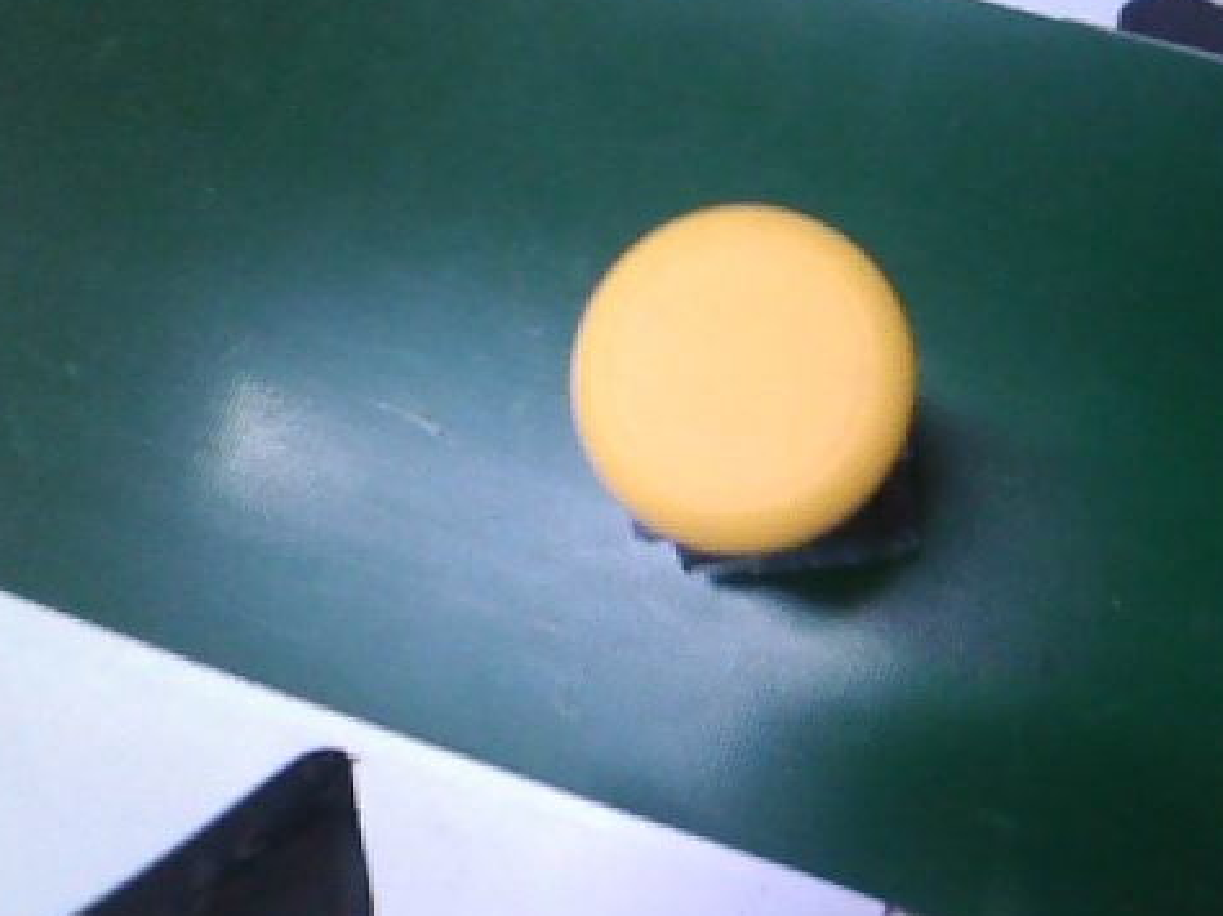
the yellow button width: 0.04 m
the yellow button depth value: 0.14 m
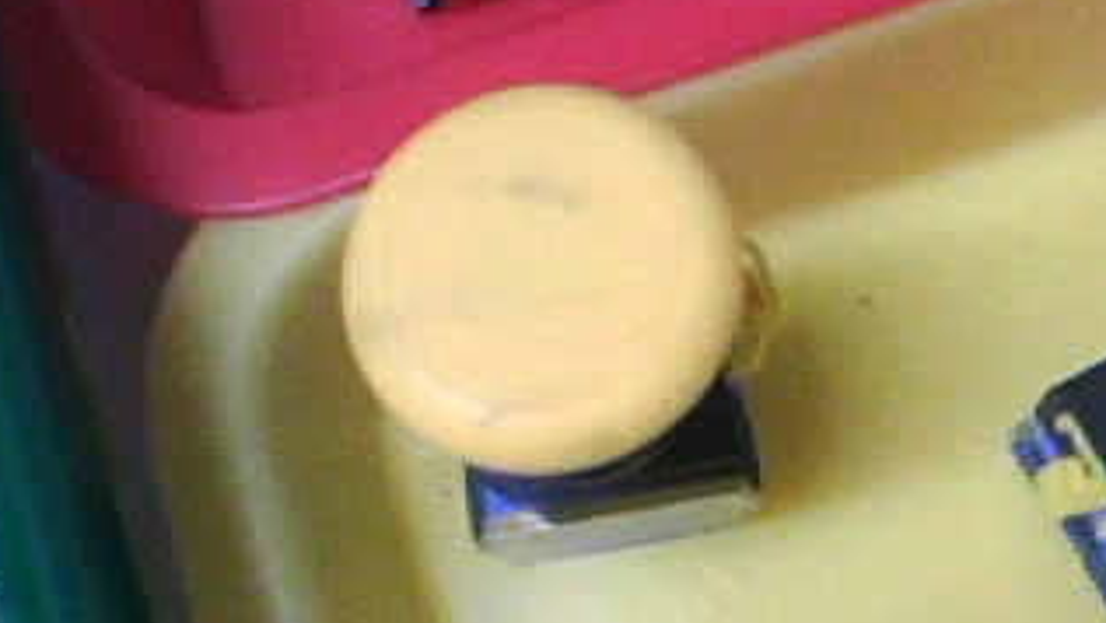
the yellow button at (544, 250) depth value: 0.16 m
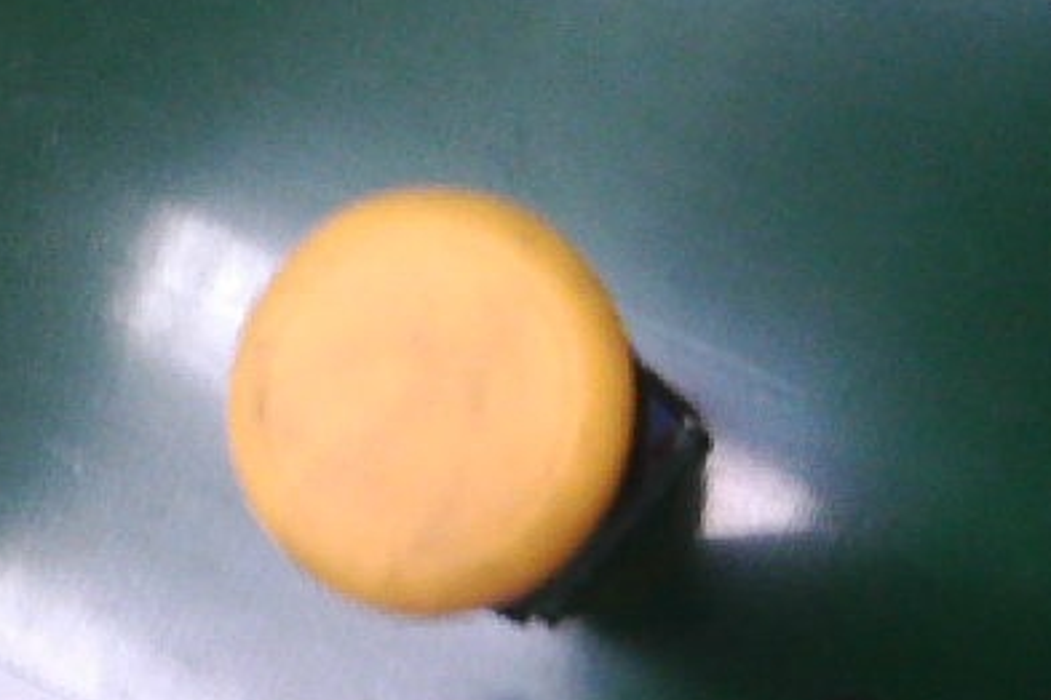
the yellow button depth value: 0.11 m
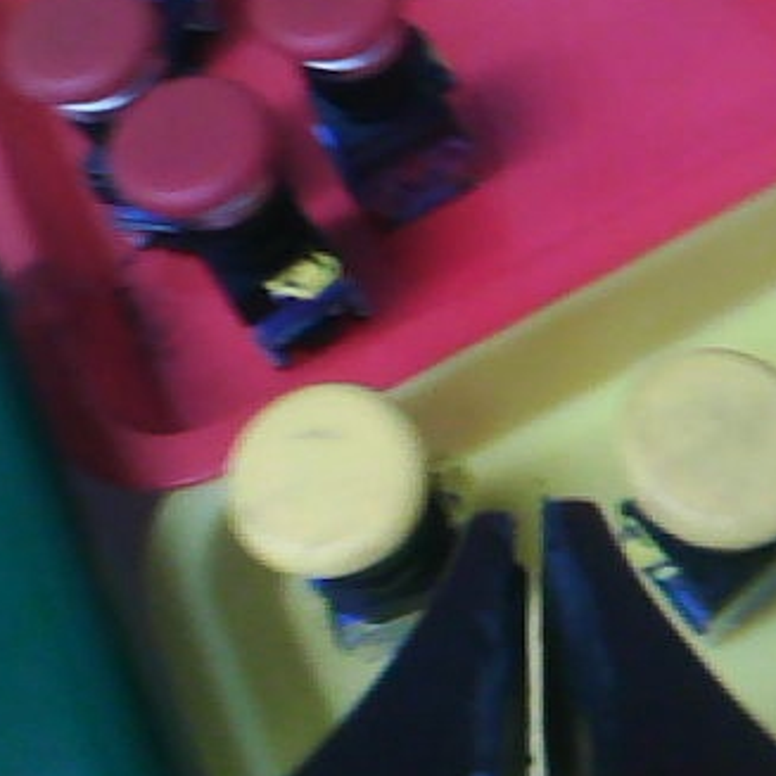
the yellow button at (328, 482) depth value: 0.22 m
